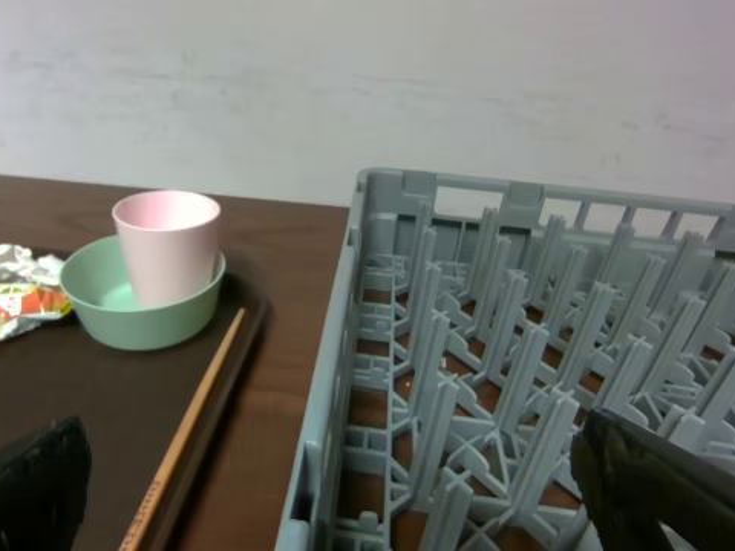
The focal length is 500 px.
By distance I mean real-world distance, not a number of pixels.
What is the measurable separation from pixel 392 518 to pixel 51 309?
0.278m

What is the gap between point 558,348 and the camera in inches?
15.76

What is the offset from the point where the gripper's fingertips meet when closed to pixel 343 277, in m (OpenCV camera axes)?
(-0.005, -0.033, 0.183)

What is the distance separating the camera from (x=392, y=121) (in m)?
0.558

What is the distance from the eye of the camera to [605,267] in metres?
0.429

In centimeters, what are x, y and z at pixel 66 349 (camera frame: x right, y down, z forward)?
(-21.5, 5.3, 33.6)

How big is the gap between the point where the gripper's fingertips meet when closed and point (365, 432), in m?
0.203

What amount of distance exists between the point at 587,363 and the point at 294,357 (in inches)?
8.23

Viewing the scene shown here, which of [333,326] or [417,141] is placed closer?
[333,326]

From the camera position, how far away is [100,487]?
0.252 m

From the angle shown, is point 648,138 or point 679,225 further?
point 648,138

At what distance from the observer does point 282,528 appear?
148mm

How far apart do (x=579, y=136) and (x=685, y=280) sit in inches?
8.30

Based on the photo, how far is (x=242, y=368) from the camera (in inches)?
13.64

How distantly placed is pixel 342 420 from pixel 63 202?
0.472 metres

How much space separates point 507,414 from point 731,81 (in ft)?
1.493

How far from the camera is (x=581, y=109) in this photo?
54.5cm

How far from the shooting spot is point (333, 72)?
1.750 ft

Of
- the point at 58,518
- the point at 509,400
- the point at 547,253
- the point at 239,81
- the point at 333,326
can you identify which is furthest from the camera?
the point at 239,81

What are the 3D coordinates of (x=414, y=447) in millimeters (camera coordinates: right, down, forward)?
(26, 99, 288)

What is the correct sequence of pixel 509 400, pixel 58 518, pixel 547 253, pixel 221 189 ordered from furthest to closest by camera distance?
pixel 221 189
pixel 547 253
pixel 509 400
pixel 58 518

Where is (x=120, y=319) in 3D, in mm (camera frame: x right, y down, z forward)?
(-163, 29, 314)

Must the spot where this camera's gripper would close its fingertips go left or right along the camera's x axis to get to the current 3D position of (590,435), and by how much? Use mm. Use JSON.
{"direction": "right", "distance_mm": 48}

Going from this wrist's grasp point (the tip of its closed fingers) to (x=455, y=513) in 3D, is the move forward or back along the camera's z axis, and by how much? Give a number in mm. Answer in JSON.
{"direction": "forward", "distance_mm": 116}

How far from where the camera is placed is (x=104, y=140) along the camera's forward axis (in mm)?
575

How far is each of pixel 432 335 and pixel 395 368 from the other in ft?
0.243
